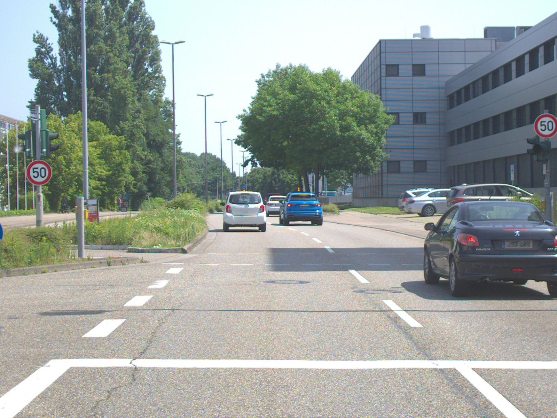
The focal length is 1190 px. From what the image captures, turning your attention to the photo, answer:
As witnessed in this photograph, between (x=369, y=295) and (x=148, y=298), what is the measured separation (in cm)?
319

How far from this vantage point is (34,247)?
2263cm

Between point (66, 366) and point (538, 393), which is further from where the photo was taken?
point (66, 366)

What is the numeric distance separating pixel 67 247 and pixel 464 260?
38.6 feet

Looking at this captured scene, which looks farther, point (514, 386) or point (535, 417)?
point (514, 386)

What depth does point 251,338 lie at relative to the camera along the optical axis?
12404 mm

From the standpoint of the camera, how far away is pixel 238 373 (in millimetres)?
9969

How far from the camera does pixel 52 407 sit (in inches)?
331

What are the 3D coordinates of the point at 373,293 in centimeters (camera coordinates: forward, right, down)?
(1809, 144, 127)

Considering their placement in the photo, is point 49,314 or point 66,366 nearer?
point 66,366

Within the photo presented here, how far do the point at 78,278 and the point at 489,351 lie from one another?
10854 mm

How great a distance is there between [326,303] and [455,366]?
584 centimetres

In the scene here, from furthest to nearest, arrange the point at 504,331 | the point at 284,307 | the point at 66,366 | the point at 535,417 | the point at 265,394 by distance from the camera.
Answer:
1. the point at 284,307
2. the point at 504,331
3. the point at 66,366
4. the point at 265,394
5. the point at 535,417

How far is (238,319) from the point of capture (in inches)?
556

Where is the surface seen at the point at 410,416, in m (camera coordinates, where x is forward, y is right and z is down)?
(8.19, 0.91, 1.41)

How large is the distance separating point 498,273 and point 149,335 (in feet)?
17.4

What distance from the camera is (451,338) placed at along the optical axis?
12408 mm

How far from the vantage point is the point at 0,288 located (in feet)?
62.0

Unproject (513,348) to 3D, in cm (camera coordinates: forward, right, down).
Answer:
(1164, 229, 135)

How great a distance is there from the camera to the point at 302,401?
8.67 m

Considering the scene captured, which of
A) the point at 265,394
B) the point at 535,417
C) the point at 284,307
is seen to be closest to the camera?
the point at 535,417

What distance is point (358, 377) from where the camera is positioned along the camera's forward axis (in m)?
9.82

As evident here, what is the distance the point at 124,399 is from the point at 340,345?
3626 millimetres
